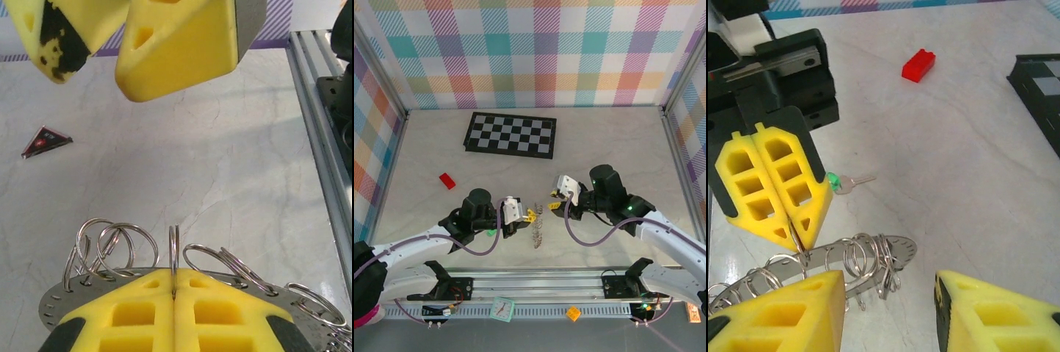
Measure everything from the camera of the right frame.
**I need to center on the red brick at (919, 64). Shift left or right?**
right

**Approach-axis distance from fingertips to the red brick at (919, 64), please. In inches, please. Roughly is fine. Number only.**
17

